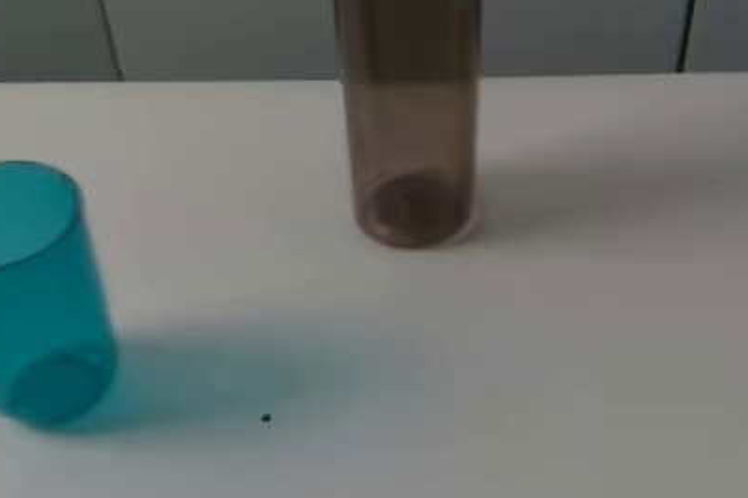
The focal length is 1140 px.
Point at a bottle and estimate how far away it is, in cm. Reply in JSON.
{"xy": [408, 4], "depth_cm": 48.6}
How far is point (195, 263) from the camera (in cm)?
58.0
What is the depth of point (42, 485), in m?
0.49
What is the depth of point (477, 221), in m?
0.59
